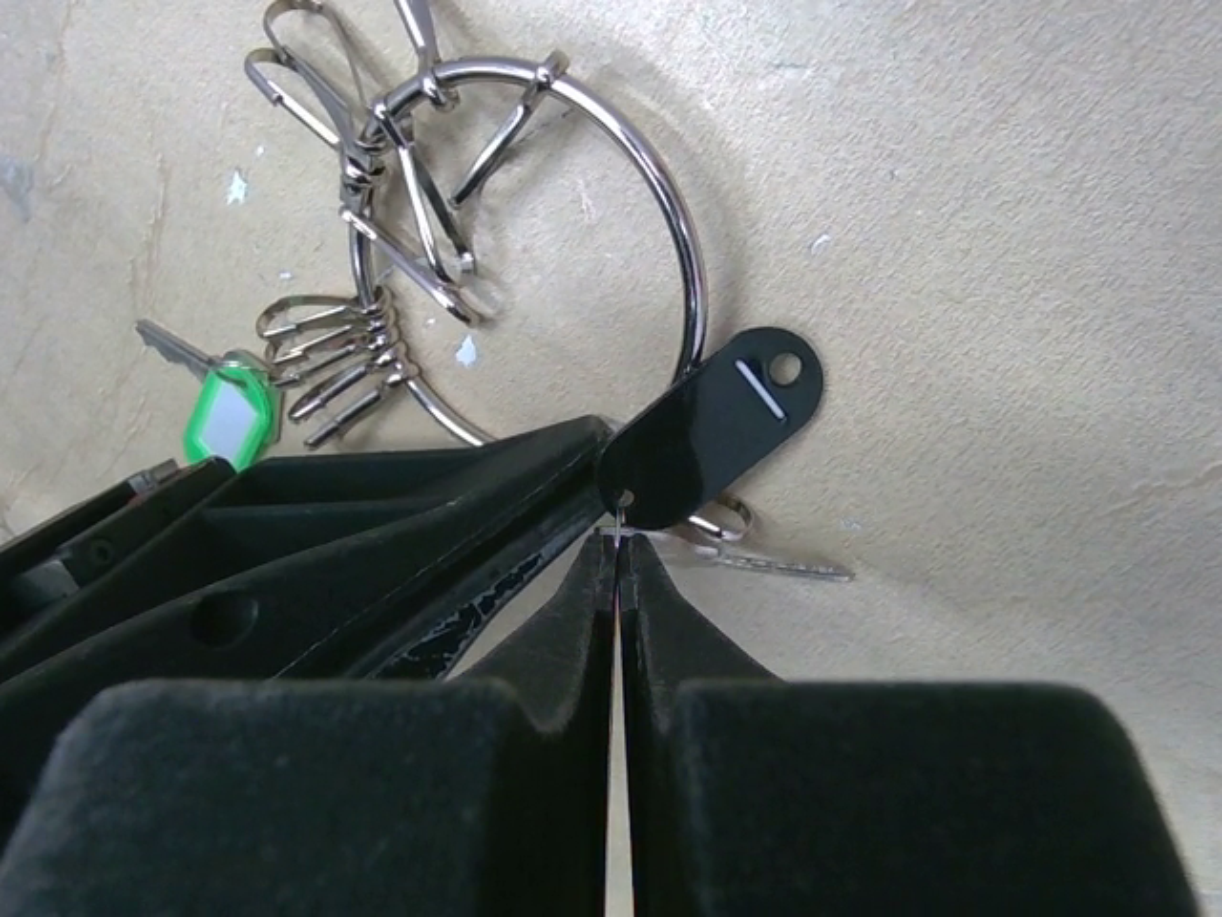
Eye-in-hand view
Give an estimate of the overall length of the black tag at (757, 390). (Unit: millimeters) 50 millimeters.
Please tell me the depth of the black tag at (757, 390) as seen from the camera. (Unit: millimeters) 143 millimeters.
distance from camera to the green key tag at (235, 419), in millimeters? 207 millimeters.
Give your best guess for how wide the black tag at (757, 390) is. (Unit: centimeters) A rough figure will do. 2 centimeters.
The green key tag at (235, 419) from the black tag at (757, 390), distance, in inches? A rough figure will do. 6 inches.
